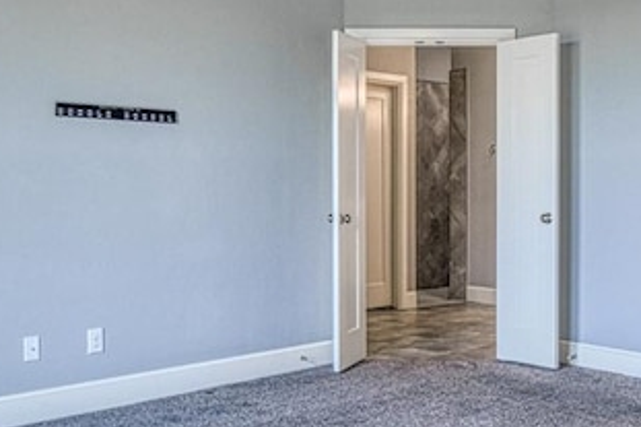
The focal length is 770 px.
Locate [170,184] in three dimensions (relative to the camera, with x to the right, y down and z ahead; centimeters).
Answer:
(-85, -17, 457)

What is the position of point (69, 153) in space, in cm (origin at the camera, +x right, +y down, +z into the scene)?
(-129, -31, 422)

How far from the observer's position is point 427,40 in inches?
206

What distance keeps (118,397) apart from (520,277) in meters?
2.59

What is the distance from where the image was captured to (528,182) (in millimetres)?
4989

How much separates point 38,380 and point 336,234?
1852 mm

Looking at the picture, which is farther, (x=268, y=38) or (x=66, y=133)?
(x=268, y=38)

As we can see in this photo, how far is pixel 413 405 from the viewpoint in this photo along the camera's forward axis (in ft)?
13.7

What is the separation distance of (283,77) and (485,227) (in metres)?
3.64

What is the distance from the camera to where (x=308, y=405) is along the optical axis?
427 cm

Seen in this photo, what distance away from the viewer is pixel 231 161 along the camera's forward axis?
15.9 feet

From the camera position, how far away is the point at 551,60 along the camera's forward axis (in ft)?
15.8

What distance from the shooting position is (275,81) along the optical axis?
5019 mm

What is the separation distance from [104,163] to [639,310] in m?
3.32

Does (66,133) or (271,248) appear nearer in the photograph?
(66,133)

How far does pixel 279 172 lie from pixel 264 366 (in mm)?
1239

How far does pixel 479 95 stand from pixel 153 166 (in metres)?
4.49

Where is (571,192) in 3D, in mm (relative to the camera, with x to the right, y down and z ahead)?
(1711, -140, 5031)

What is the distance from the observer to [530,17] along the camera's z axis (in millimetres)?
5121

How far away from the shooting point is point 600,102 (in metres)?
4.85
